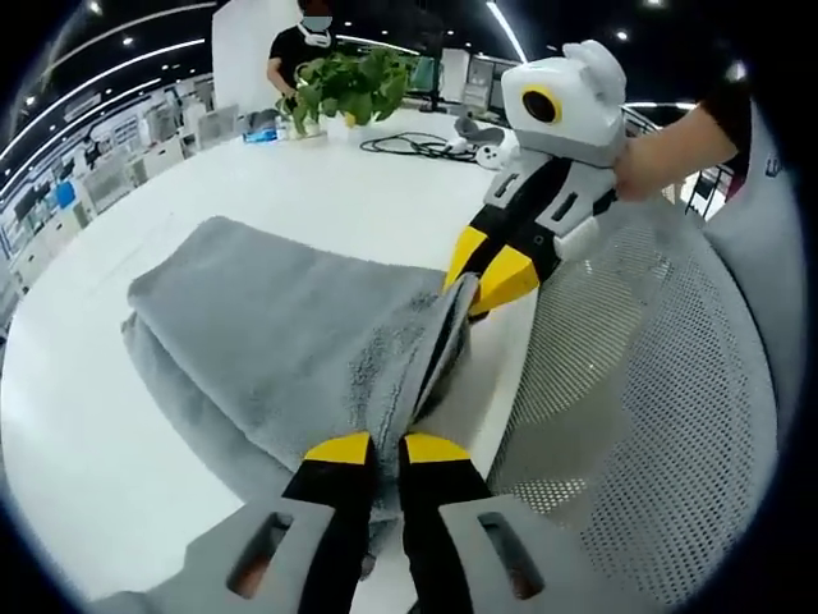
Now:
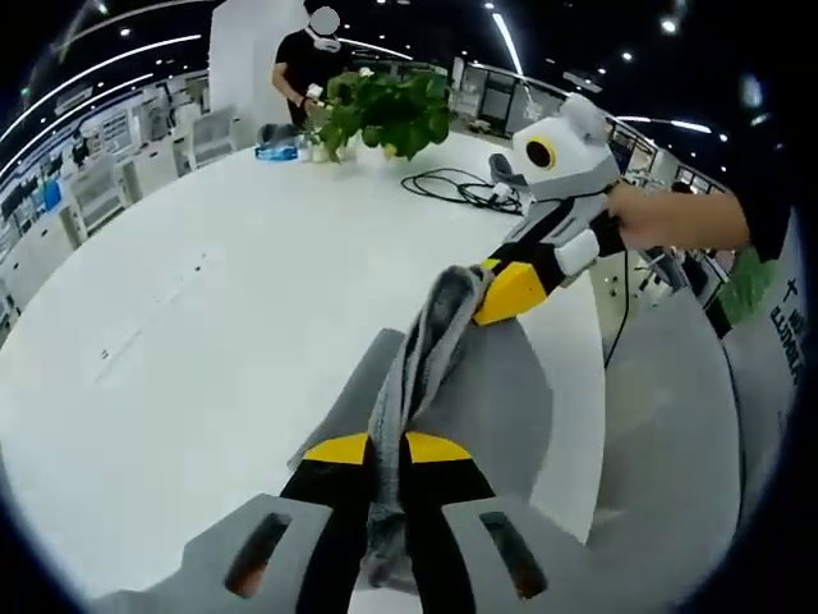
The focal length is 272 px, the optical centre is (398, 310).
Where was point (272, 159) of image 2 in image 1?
[257, 141]
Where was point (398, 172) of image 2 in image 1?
[361, 138]
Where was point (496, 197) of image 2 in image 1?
[450, 148]
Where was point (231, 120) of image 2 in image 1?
[236, 118]
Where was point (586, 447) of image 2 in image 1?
[491, 346]
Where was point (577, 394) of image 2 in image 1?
hidden
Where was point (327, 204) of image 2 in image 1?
[286, 163]
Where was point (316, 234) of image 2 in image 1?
[266, 182]
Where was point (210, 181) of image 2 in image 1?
[201, 161]
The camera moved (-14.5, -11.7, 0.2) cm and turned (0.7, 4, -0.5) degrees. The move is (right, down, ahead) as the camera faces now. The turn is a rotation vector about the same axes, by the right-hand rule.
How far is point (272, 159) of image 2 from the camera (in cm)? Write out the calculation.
In image 1: (257, 141)
Lens distortion: too large to triangulate
Depth ~ 68.5 cm
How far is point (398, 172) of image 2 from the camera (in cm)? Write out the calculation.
In image 1: (361, 138)
Lens distortion: too large to triangulate
Depth ~ 66.2 cm
